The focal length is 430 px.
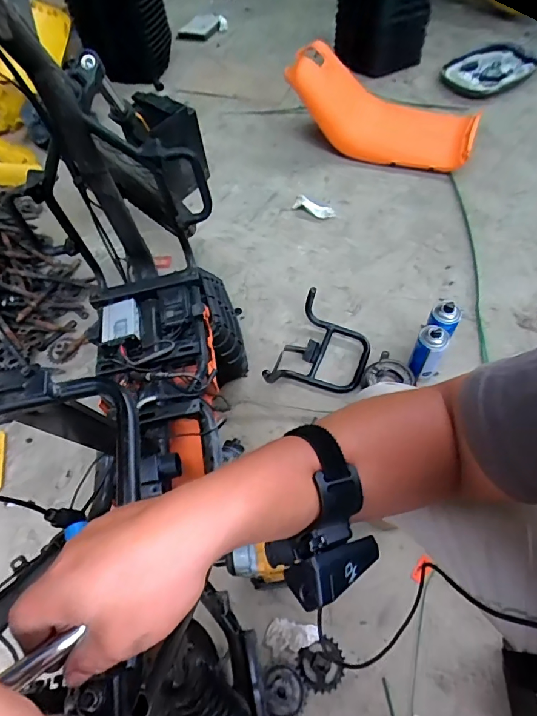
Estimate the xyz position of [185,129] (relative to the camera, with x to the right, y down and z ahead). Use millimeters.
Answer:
(-223, -613, 1138)

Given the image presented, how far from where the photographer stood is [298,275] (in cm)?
118.5

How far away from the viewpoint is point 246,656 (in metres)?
0.577

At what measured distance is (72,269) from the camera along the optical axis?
3.983 feet

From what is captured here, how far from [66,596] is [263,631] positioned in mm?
690

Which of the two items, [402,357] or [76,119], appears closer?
[76,119]

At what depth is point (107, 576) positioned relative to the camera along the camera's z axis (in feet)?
0.746

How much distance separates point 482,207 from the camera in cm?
119.8

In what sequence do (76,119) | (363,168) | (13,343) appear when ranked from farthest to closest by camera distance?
(363,168) > (13,343) > (76,119)

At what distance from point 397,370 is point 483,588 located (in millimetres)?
585

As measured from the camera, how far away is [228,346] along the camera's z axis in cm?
95.2

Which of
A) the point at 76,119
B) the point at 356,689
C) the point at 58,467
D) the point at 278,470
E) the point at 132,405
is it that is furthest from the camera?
the point at 58,467

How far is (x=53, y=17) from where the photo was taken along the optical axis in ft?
4.812

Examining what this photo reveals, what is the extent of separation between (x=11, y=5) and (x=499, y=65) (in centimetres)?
167.3

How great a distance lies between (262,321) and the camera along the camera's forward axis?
114.7cm

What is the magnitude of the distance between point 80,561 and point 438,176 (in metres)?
1.304

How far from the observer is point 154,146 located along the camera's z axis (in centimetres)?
69.2

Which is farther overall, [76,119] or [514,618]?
[76,119]

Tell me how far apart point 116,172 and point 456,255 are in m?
0.868

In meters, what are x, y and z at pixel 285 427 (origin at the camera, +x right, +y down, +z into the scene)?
(0.041, 0.167, 1.020)

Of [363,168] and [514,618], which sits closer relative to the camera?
[514,618]

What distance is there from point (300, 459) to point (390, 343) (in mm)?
810

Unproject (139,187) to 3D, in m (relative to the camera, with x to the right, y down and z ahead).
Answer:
(-0.261, -0.344, 0.858)
